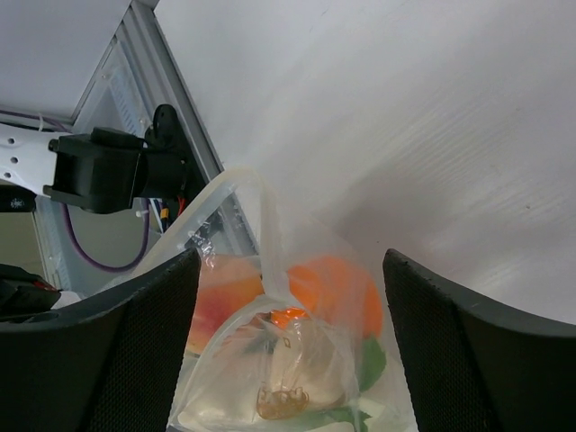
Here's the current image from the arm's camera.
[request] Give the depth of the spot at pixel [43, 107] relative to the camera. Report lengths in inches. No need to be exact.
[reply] The spot at pixel [43, 107] sits about 24 in away.
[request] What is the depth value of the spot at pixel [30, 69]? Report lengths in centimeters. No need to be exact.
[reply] 56 cm from the camera.
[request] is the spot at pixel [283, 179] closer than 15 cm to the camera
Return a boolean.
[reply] false
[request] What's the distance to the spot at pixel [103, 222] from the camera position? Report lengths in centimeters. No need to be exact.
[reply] Looks like 60 cm.
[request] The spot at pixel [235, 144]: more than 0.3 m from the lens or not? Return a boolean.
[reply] true
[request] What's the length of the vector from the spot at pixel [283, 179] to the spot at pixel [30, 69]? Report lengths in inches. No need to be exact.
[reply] I'd say 20 in.
